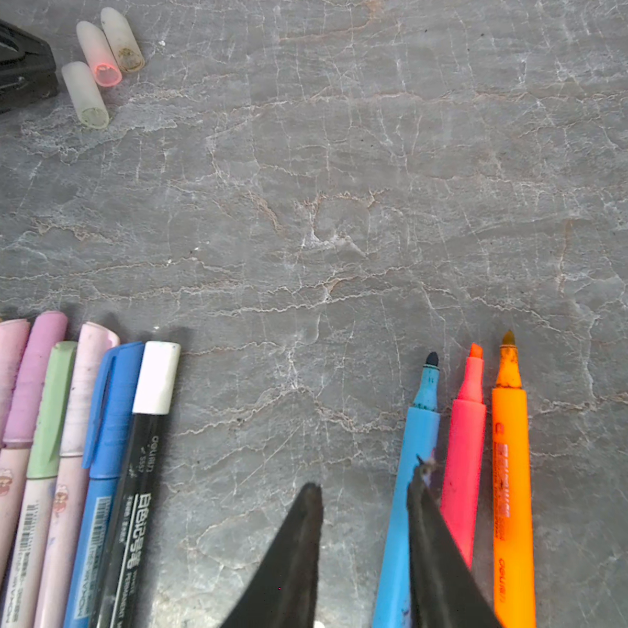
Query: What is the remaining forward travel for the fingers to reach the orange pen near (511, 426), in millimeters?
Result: 56 millimeters
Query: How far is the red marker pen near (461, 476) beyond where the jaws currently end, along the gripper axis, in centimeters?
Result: 4.3 centimeters
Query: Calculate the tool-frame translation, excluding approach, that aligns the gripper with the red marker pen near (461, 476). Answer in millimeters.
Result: right: 44 millimeters, down: 41 millimeters
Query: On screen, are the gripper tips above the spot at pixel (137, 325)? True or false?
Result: false
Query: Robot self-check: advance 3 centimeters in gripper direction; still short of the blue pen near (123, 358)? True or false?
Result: true
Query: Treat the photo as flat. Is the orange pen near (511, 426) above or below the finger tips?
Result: above
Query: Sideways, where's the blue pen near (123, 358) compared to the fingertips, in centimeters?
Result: left: 11.3 centimeters
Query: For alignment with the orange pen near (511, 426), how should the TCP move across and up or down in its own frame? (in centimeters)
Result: right: 6.7 centimeters, down: 2.7 centimeters
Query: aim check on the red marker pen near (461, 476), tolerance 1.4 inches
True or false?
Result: false
